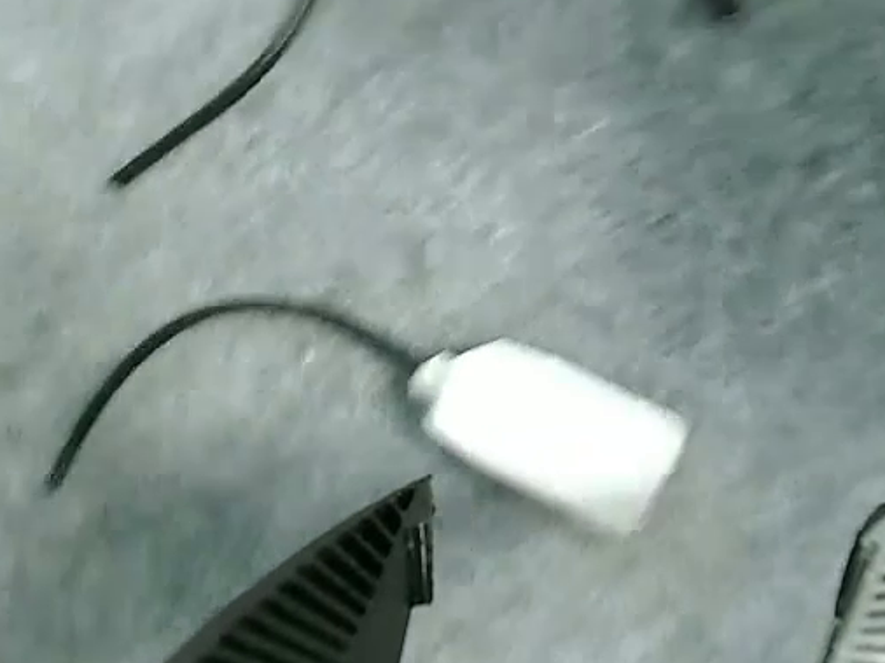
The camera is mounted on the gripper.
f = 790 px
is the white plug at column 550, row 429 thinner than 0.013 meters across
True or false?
False.

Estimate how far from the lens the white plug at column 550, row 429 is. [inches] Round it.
7 inches.

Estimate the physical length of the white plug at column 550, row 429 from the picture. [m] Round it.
It comes to about 0.06 meters.

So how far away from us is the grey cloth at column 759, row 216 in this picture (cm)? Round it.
The depth is 17 centimeters.

